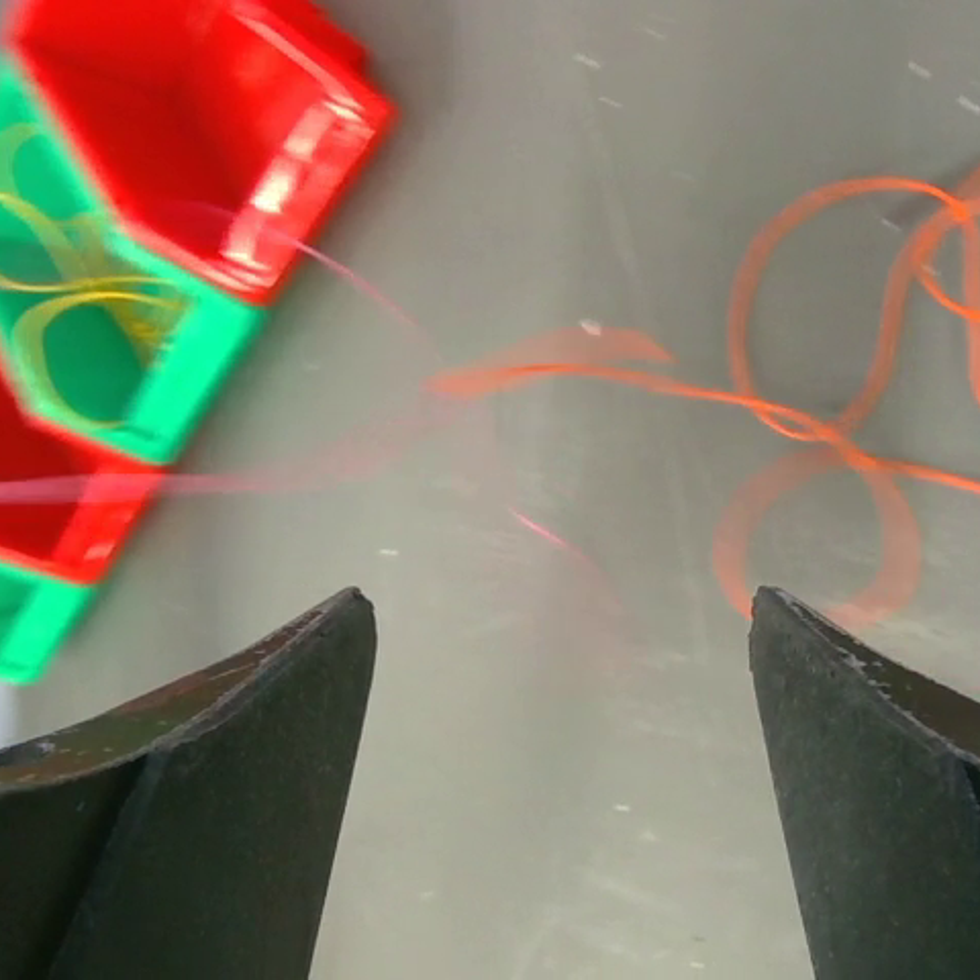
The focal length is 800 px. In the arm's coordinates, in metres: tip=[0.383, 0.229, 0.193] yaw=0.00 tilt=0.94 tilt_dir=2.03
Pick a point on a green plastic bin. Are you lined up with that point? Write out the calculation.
Green plastic bin: at (135, 397)
Going straight down, the gripper lands at: (807, 525)
Error right in the picture ≈ -0.379 m
Error up in the picture ≈ 0.055 m
Picture right, in the arm's axes = (cos(yaw), sin(yaw)) = (cos(0.00), sin(0.00)) = (1.000, 0.000)
Picture up, in the arm's axes = (-sin(yaw), cos(yaw)) = (0.000, 1.000)
Move = error right · picture right + error up · picture up = -0.379 · (1.000, 0.000) + 0.055 · (0.000, 1.000) = (-0.379, 0.055) m
Target = tip + move = (0.383, 0.229) + (-0.379, 0.055) = (0.004, 0.284) m
Distance to move = √((-0.379)² + 0.055²) = 0.383 m
Lined up (within 0.02 m)? 0.383 ≥ 0.02, so no
